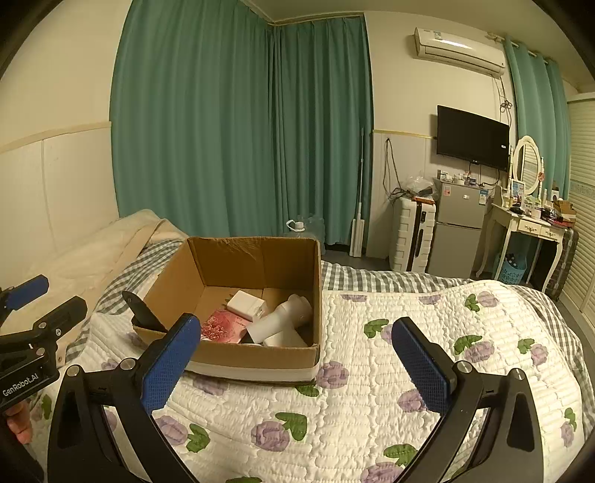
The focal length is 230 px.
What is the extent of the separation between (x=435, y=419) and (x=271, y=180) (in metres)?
2.08

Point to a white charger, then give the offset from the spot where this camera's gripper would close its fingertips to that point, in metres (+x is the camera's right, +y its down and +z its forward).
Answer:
(246, 302), offset (-0.077, 0.044, 0.207)

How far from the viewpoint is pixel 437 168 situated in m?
1.52

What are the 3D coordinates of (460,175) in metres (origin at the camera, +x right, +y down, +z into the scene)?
(1.200, -0.545, 1.307)

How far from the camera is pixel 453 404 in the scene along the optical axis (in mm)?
44

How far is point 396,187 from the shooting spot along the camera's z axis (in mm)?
1731

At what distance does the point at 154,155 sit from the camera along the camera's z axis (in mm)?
898

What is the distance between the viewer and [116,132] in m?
0.65

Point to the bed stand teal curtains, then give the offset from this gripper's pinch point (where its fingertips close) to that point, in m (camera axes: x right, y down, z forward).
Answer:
(242,130), offset (-0.399, -0.898, 1.345)

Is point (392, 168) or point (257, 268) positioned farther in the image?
point (392, 168)

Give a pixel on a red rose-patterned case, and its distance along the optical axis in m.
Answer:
[220, 327], 0.312 m

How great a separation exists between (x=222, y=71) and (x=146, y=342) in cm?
164.4

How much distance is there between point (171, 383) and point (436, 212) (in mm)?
1661

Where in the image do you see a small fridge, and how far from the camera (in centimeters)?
[459, 230], 131.0 centimeters

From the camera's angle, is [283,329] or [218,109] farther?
[218,109]

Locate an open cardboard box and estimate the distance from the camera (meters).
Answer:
[223, 268], 0.366 meters

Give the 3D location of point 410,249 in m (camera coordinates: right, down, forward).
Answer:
(0.807, 0.004, 1.491)

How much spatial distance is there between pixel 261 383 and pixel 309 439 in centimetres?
9.7

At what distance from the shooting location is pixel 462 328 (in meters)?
0.26

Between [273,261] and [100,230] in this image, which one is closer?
[273,261]

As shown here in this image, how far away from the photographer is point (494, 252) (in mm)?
1460

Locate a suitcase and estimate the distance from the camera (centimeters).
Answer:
(413, 238), 145.5 centimeters

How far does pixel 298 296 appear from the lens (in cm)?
32.6
